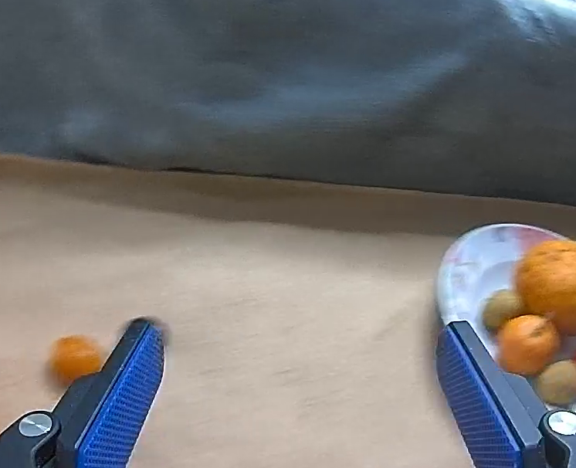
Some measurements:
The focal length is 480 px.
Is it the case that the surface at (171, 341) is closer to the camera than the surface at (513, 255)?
yep
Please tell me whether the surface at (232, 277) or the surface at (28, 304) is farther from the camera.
surface at (232, 277)
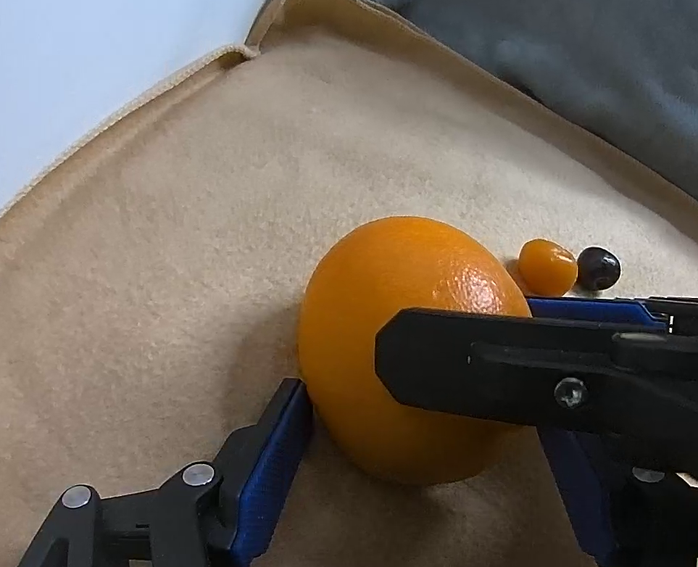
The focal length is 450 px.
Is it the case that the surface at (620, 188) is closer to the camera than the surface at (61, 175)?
nope
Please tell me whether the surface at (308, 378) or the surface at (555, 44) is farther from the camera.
surface at (555, 44)
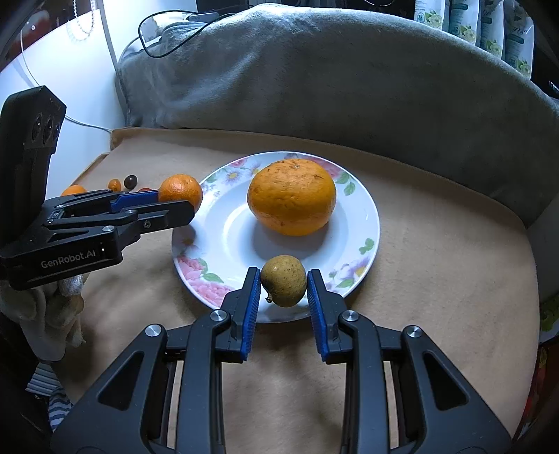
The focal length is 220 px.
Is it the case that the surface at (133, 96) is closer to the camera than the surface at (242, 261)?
nope
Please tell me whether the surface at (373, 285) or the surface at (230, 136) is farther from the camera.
surface at (230, 136)
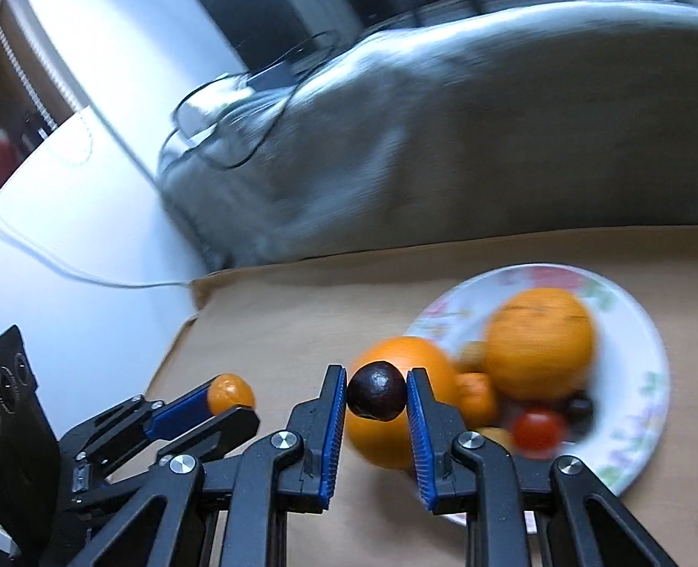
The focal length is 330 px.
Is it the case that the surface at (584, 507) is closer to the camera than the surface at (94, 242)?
yep
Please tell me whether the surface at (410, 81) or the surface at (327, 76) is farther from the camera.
surface at (327, 76)
